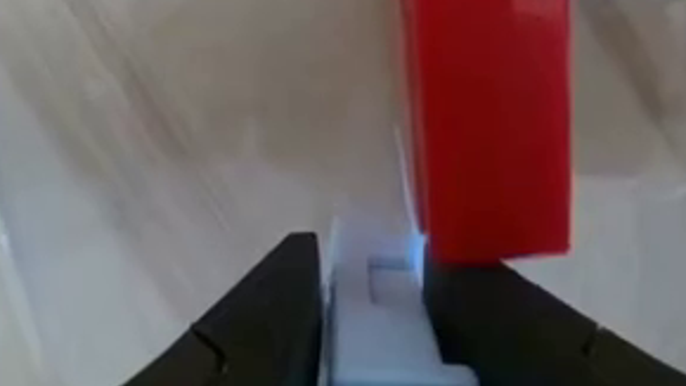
- Length of the straight line joining the red block located at [490, 100] and the point at [266, 39], in cm?
= 7.2
- closer to camera: the point at [266, 39] or the red block located at [490, 100]?
= red block located at [490, 100]
- Tell me the distance from the viewpoint to the point at [138, 235]. Give it in cm.
= 16.2
- Is the point at [637, 60] nearer to the point the photo was taken from than the point at [422, 27]? (Y/N)
= N.
- From the camera, how far is the point at [57, 20], in cm?
= 14.7
